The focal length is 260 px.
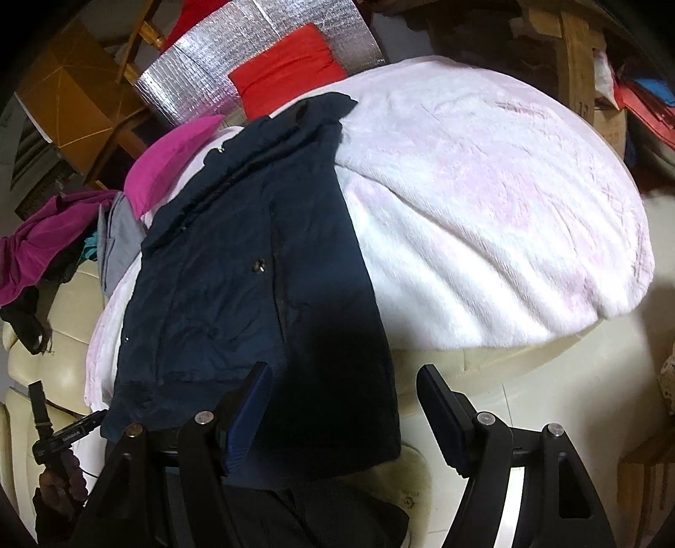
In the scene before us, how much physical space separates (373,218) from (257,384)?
0.508 feet

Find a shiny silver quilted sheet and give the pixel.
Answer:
(252, 50)

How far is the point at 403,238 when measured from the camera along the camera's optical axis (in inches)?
7.28

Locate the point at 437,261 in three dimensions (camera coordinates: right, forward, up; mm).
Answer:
(66, 170, 25)

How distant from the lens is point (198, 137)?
579 millimetres

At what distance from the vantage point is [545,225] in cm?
14.4

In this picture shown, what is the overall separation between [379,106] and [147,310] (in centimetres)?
47.0

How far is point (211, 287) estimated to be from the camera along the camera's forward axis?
8.97 inches

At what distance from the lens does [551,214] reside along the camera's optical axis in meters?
0.145

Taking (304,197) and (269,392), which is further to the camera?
(304,197)

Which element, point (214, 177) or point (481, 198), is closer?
point (481, 198)

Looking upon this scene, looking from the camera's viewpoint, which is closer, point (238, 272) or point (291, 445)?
point (291, 445)

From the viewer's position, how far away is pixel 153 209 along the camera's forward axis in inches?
27.00

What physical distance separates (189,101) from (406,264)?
1273mm

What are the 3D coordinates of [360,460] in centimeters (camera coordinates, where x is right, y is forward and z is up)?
(1.0, 11.9, -8.8)

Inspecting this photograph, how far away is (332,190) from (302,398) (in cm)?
17.2

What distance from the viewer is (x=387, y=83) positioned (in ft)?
1.270

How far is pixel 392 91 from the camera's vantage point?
350mm
